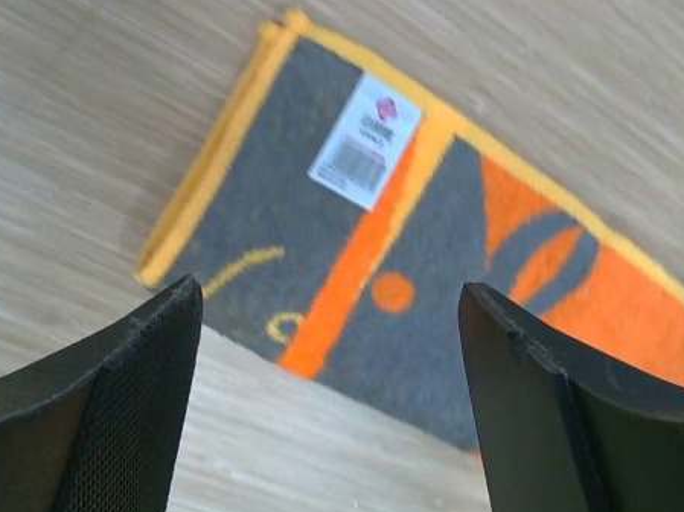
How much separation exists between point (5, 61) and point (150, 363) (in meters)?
0.156

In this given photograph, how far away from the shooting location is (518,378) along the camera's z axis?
0.102 meters

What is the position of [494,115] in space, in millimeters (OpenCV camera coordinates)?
(68, -63, 263)

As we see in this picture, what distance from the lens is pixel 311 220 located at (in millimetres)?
244

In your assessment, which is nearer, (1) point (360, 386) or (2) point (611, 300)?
(1) point (360, 386)

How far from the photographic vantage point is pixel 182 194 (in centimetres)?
23.2

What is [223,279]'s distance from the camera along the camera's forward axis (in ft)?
0.785

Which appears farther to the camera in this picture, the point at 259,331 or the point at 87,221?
the point at 259,331

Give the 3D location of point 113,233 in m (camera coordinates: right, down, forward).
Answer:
(-0.087, -0.009, 0.229)

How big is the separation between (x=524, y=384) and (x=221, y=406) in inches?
7.15

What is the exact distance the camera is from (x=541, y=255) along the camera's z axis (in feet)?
0.922

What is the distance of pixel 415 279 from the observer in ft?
0.861

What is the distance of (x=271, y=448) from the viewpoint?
266 millimetres

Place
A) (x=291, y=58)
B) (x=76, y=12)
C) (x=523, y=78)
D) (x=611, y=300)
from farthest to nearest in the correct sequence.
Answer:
1. (x=611, y=300)
2. (x=523, y=78)
3. (x=291, y=58)
4. (x=76, y=12)

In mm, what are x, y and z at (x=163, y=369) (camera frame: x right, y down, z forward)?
(-34, 21, 115)

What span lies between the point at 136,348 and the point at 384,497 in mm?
219

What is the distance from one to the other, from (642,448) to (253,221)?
7.52 inches

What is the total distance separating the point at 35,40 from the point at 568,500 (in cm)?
21.7

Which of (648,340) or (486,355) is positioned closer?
(486,355)

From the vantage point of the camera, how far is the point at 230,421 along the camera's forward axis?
0.847ft

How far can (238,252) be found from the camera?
23.9cm

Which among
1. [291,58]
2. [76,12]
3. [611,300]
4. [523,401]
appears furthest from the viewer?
[611,300]
